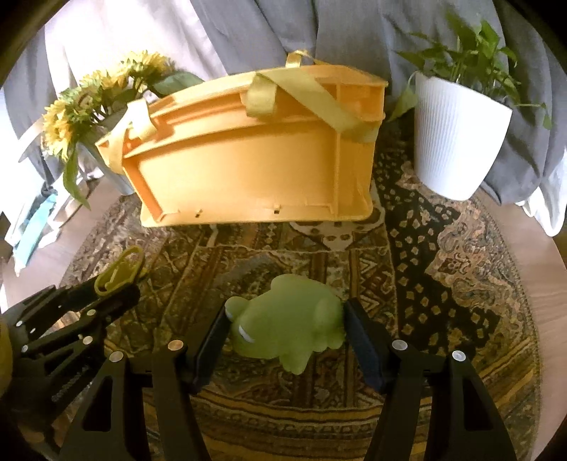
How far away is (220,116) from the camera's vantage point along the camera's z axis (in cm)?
14.3

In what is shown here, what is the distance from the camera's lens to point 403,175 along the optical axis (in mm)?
271

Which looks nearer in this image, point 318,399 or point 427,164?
point 318,399

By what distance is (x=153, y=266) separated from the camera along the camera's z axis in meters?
0.217

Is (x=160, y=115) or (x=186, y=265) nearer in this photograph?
(x=160, y=115)

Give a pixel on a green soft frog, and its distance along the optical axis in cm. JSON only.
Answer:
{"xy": [287, 326], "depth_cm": 9.4}

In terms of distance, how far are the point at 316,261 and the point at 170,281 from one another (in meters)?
0.149

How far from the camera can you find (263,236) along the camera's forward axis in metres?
0.226

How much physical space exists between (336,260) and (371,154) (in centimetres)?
10.7

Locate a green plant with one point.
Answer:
[467,58]

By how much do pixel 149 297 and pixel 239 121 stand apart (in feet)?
0.622

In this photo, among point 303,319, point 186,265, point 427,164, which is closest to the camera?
point 303,319

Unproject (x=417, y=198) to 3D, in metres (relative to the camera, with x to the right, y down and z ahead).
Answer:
(0.167, -0.058, 0.239)

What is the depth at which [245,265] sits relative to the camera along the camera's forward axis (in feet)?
0.673

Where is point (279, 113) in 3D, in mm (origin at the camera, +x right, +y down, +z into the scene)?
(-6, -93, 136)

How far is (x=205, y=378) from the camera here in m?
0.067

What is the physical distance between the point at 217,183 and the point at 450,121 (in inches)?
10.43

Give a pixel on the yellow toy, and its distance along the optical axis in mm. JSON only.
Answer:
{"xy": [119, 271], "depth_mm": 131}

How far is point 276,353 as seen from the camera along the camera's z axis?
9.6 centimetres

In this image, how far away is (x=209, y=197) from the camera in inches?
8.82

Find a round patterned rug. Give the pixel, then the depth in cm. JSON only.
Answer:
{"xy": [443, 266], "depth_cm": 17.5}
